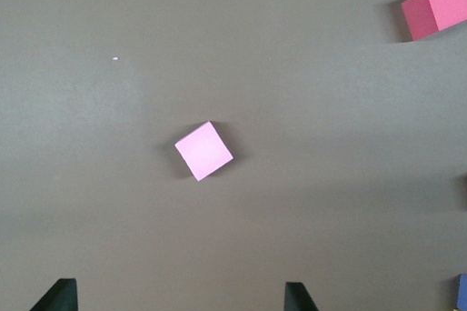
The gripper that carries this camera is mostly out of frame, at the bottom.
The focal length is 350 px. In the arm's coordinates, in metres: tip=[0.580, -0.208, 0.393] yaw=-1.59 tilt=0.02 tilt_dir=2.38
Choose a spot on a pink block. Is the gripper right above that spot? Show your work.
Pink block: at (203, 151)
Going straight down, the gripper lands at: (200, 180)
Offset right in the image ≈ 0.006 m
Offset up in the image ≈ 0.050 m
Image right, in the arm's axes = (cos(yaw), sin(yaw)) = (cos(-1.59), sin(-1.59)) = (-0.019, -1.000)
Image up, in the arm's axes = (-sin(yaw), cos(yaw)) = (1.000, -0.019)
Move = offset right × image right + offset up × image up = 0.006 × (-0.019, -1.000) + 0.050 × (1.000, -0.019) = (0.050, -0.007) m
Target = tip + move = (0.580, -0.208) + (0.050, -0.007) = (0.630, -0.215) m
Distance to move = √(0.050² + (-0.007)²) = 0.050 m
Lined up (within 0.02 m)? 0.050 ≥ 0.02, so no
